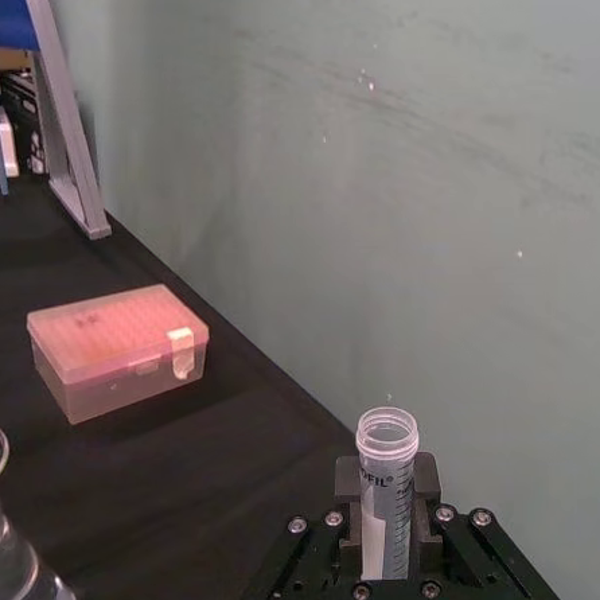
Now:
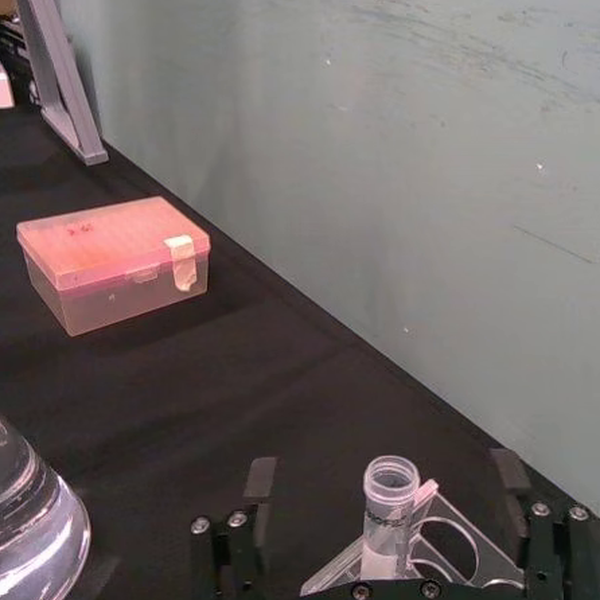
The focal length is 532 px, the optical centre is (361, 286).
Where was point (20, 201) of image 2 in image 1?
[27, 276]
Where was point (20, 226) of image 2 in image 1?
[31, 316]
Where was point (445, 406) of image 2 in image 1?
hidden
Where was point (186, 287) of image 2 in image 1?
[183, 375]
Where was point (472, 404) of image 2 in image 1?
[453, 474]
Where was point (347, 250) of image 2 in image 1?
[335, 317]
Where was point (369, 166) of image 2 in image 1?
[359, 239]
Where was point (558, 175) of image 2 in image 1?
[537, 264]
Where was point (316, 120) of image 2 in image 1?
[311, 193]
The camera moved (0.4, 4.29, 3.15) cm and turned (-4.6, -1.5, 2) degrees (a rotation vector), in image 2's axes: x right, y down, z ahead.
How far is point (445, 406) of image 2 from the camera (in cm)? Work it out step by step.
Same point in image 1: hidden, so can't triangulate
Estimated depth ≈ 38.2 cm
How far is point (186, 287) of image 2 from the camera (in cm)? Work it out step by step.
Same point in image 1: (183, 375)
Lens distortion: small
Corrected for the turn = (183, 375) rotated by (4.6, 1.5, -2) degrees = (203, 337)
Shift in y = 337 - 287 = 50 px
Pixels from centre = 337 - 286 = 51 px
Depth = (focal length · move down - pixels from centre · move ahead) / shift = (532 · 4.29 - 51 · 3.15) / 50 = (2282.28 - 160.65) / 50 = 2121.63 / 50 = 42.4 cm
